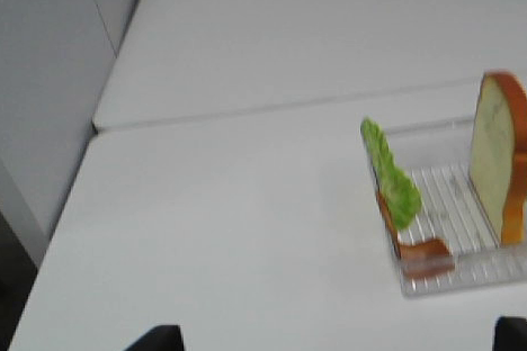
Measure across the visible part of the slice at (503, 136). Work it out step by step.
True size ~ 14.8 cm
Opposite edges: (494, 232), (510, 73)
Size in pixels = sqrt((510 - 494)**2 + (232 - 73)**2) = 160 px
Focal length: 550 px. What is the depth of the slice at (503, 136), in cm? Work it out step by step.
Distance from the camera = focal length * true size / size in pixels = 550 * 14.8 / 160 = 50.9 cm
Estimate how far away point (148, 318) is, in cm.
50.5
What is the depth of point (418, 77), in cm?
76.6
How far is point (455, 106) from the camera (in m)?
0.708
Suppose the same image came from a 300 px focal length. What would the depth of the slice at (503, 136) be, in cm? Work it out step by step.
Distance from the camera = focal length * true size / size in pixels = 300 * 14.8 / 160 = 27.8 cm
